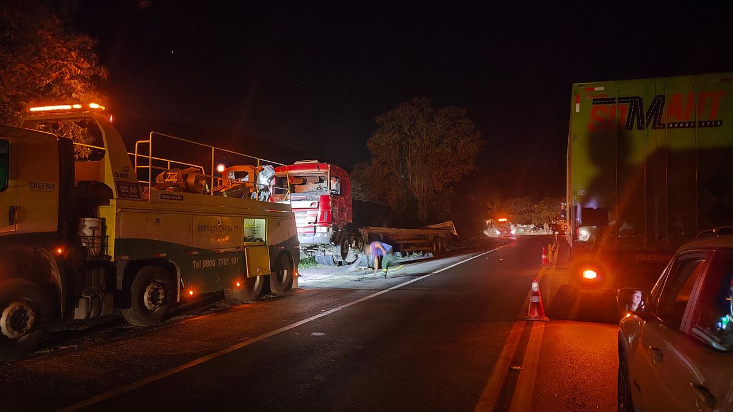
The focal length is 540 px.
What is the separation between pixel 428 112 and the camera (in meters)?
37.8

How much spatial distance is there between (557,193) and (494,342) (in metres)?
72.2

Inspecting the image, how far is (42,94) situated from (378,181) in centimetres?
2909

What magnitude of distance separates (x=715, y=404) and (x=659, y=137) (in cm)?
729

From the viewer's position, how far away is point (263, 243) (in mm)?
11977

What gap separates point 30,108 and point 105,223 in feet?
7.90

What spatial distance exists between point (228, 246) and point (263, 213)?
150 cm

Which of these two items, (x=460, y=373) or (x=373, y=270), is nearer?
(x=460, y=373)

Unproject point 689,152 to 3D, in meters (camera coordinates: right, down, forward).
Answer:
(5.00, -0.82, 8.33)

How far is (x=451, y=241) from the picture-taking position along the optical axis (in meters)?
33.4

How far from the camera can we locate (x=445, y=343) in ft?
24.0

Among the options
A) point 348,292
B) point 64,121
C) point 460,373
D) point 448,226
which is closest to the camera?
point 460,373

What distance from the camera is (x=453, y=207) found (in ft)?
148

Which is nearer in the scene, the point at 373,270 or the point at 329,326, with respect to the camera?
the point at 329,326

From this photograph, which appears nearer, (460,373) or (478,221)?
(460,373)

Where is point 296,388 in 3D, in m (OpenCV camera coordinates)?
(-0.71, 1.84, 5.42)

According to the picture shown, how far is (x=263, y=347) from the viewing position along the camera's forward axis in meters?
7.12

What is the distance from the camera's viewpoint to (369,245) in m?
20.0

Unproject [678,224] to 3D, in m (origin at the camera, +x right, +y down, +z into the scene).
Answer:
(4.85, 0.28, 8.34)

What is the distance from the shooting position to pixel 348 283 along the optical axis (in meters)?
14.9

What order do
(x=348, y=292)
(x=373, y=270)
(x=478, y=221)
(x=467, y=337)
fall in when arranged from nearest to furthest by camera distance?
(x=467, y=337) → (x=348, y=292) → (x=373, y=270) → (x=478, y=221)

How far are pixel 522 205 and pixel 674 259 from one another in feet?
256

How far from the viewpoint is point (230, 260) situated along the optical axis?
10.7m
